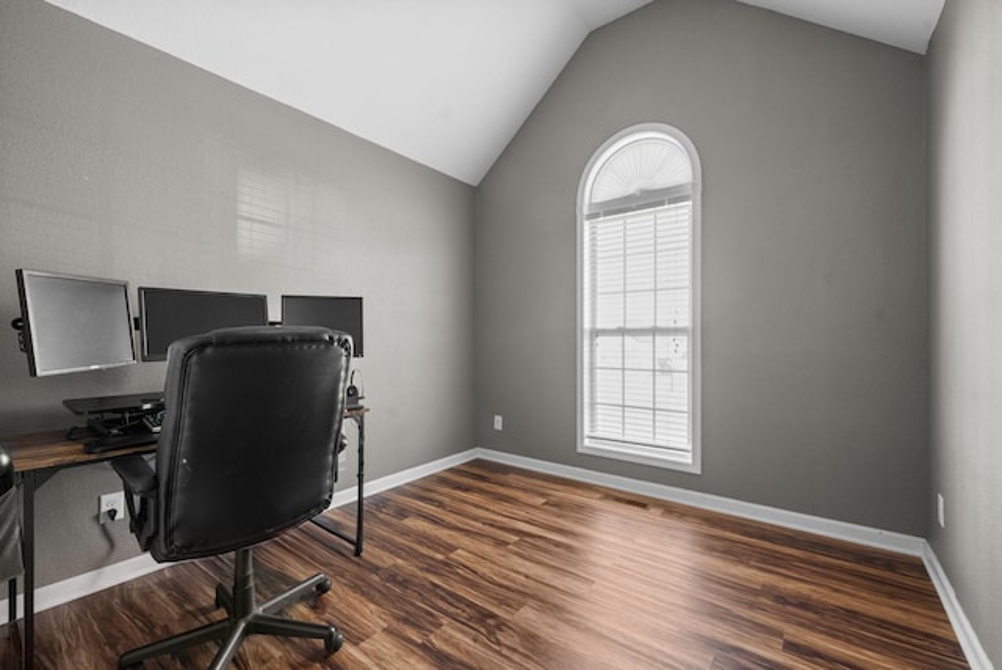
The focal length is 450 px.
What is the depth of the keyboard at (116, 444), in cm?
164.7
